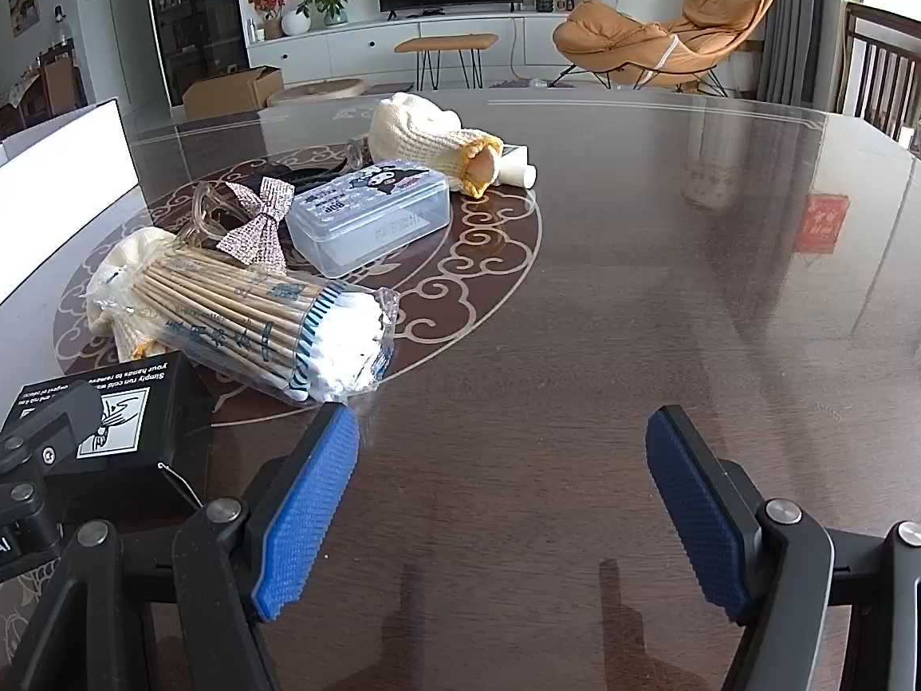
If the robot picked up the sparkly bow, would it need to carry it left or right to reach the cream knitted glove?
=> Right
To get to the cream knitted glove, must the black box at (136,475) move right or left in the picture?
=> Right
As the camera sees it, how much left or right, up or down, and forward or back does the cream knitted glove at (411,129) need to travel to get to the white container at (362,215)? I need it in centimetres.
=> Left by 1.6 centimetres, then down by 6.7 centimetres, then back by 5.6 centimetres
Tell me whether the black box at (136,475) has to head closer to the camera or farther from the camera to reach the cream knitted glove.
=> Farther
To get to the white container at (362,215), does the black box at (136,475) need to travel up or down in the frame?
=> Up
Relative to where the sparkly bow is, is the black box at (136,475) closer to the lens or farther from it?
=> Closer
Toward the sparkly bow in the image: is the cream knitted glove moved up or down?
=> Down
